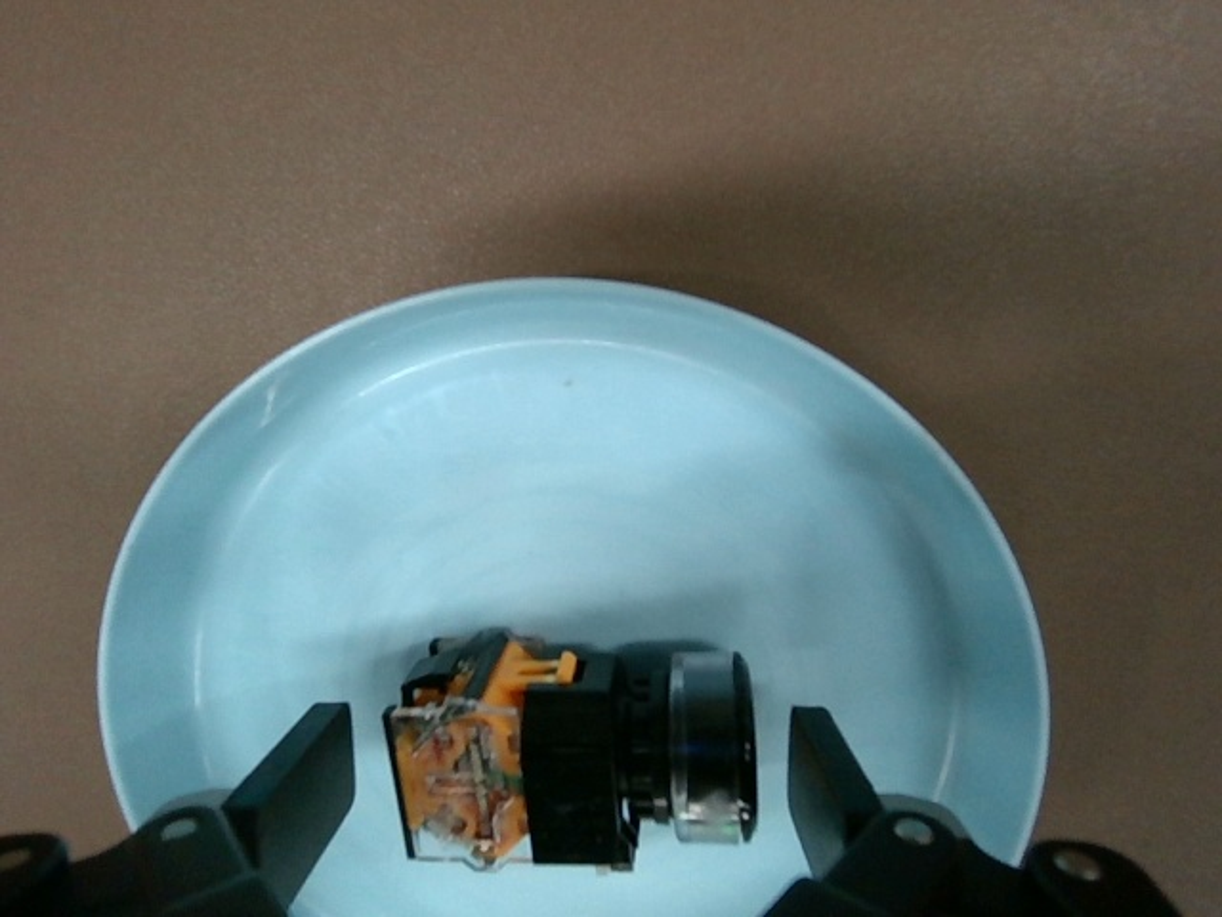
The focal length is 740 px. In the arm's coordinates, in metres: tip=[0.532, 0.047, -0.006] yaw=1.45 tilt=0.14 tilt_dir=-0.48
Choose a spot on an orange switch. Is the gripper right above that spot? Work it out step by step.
Orange switch: pixel (552, 767)
Spot straight below the gripper: (570, 746)
Offset right in the picture ~ 0.001 m
Offset up in the picture ~ 0.016 m (measured in the arm's xy plane; from this camera angle, the point appears below the landing spot)
Picture right, in the arm's axes = (cos(yaw), sin(yaw)) = (cos(1.45), sin(1.45)) = (0.121, 0.993)
Picture up, in the arm's axes = (-sin(yaw), cos(yaw)) = (-0.993, 0.121)
Move = offset right * picture right + offset up * picture up = 0.001 * (0.121, 0.993) + 0.016 * (-0.993, 0.121) = (-0.016, 0.003) m
Target = tip + move = (0.532, 0.047) + (-0.016, 0.003) = (0.516, 0.050) m
Distance to move = sqrt((-0.016)**2 + 0.003**2) = 0.016 m
Lined up (within 0.02 m)? 0.016 < 0.02, so yes
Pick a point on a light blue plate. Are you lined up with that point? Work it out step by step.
Light blue plate: pixel (575, 440)
Spot straight below the gripper: (570, 746)
Offset right in the picture ~ 0.004 m
Offset up in the picture ~ 0.070 m
Picture right, in the arm's axes = (cos(yaw), sin(yaw)) = (cos(1.45), sin(1.45)) = (0.121, 0.993)
Picture up, in the arm's axes = (-sin(yaw), cos(yaw)) = (-0.993, 0.121)
Move = offset right * picture right + offset up * picture up = 0.004 * (0.121, 0.993) + 0.070 * (-0.993, 0.121) = (-0.069, 0.012) m
Target = tip + move = (0.532, 0.047) + (-0.069, 0.012) = (0.463, 0.059) m
Distance to move = sqrt((-0.069)**2 + 0.012**2) = 0.070 m
Lined up (within 0.02 m)? 0.070 >= 0.02, so no
